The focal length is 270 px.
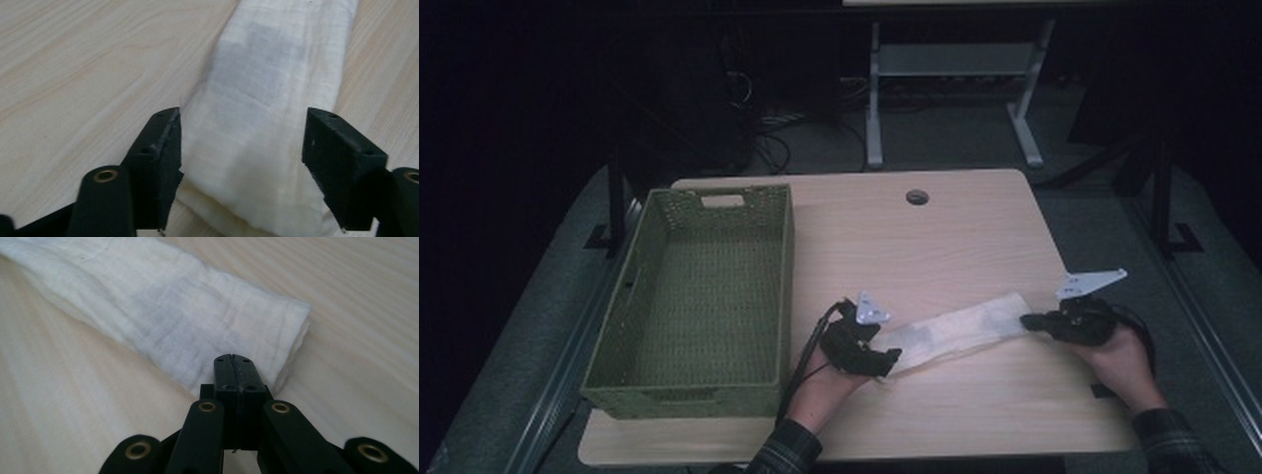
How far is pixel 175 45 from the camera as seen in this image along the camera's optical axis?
0.169 meters

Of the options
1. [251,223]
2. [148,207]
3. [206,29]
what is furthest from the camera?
[206,29]

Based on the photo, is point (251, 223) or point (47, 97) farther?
point (47, 97)

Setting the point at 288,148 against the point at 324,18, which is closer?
the point at 288,148

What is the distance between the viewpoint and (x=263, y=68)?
16.4cm

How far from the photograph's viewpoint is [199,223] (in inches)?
5.03

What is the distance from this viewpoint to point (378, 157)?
66 mm

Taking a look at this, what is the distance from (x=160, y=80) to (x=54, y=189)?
0.078 metres

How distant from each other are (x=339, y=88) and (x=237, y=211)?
9.7 cm

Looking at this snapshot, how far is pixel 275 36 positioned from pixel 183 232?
13.2 cm

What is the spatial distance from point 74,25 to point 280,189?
162 mm

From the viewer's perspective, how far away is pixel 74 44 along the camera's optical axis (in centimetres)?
16.8

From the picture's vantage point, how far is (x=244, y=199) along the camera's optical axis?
130 mm

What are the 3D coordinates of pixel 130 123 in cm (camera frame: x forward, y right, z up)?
(14.7, -4.3, -0.3)

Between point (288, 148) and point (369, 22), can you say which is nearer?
point (288, 148)

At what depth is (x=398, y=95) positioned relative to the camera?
15.9cm

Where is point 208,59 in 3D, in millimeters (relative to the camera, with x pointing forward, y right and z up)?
(165, -1, 37)

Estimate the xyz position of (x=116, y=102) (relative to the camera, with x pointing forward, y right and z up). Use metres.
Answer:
(0.152, -0.053, 0.009)

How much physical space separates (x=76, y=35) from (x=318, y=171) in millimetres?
163

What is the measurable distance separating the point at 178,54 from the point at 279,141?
0.081m

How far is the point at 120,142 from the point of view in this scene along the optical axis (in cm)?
14.3

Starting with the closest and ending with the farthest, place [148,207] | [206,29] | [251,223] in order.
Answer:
[148,207] → [251,223] → [206,29]

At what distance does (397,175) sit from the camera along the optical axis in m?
0.063
